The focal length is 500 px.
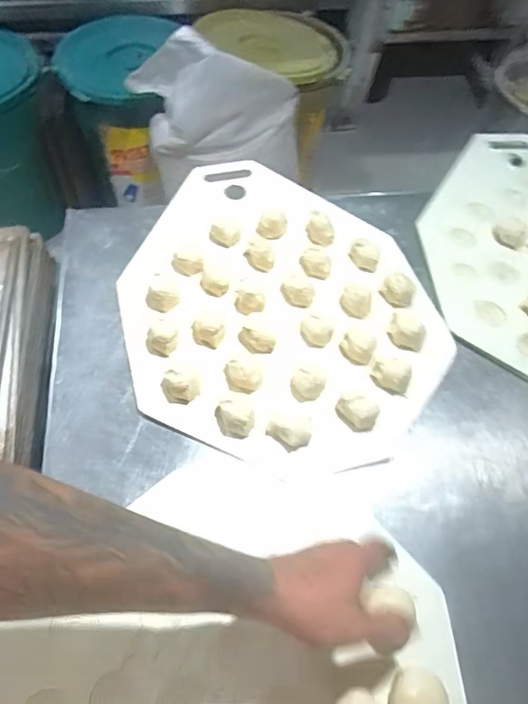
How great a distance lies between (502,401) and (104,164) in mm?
1343

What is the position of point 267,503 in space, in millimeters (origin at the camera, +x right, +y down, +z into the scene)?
(4, 162, 529)

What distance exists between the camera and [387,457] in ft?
1.84

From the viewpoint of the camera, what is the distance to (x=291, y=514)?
524 mm

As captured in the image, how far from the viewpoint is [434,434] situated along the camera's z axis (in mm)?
576

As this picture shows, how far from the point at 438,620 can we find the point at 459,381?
271mm

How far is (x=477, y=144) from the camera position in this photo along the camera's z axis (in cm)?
82.7

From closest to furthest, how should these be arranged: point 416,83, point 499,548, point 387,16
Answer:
point 499,548
point 387,16
point 416,83

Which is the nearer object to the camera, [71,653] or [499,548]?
[71,653]

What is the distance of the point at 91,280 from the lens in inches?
26.54

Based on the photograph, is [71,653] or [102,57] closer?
[71,653]

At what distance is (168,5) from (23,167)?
2.137 ft

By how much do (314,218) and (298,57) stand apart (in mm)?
961

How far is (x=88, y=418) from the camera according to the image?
22.19 inches

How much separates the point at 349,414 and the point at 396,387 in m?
0.07

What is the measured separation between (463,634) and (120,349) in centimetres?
47.8

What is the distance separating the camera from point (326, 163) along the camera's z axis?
205.7cm

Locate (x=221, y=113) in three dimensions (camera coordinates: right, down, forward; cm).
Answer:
(-10.5, -59.0, 124.0)

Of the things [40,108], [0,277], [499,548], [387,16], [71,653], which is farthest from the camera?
[387,16]

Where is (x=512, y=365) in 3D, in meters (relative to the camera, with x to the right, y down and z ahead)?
(0.305, 0.017, 0.624)

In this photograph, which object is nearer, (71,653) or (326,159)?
(71,653)

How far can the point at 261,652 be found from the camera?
438 millimetres

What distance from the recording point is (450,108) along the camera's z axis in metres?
1.89
